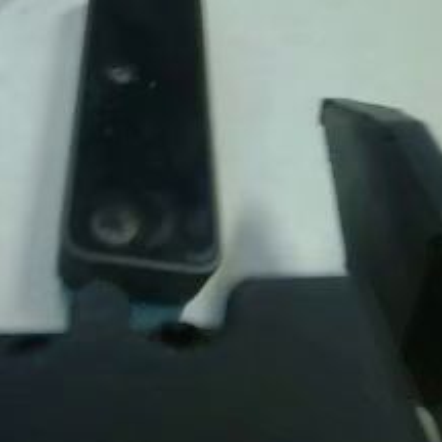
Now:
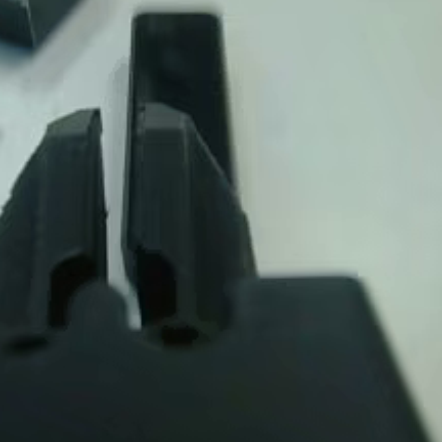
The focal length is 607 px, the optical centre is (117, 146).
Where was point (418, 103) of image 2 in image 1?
[408, 101]
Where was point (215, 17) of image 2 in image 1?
out of view
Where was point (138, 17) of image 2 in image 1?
out of view
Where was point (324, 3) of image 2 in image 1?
out of view
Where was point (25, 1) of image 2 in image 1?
out of view
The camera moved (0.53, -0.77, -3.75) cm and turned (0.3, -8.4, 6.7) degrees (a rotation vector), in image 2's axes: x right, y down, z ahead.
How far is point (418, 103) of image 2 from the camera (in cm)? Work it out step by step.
In image 1: (408, 101)
Lens distortion: small
Without the rotation = (408, 101) rotated by (-0.3, 8.4, -6.7) degrees = (518, 58)
Disparity in x = 518 - 418 = 100 px
Pixels from centre = 518 - 117 = 401 px
Depth = (focal length * move right - pixels from centre * move ahead) / disparity = (607 * 0.53 - 401 * (-3.75)) / 100 = (321.71 - (-1503.75)) / 100 = 1825.46 / 100 = 18.3 cm
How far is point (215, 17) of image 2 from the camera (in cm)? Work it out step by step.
In image 1: out of view, so can't triangulate
Estimated depth ~ 18.3 cm
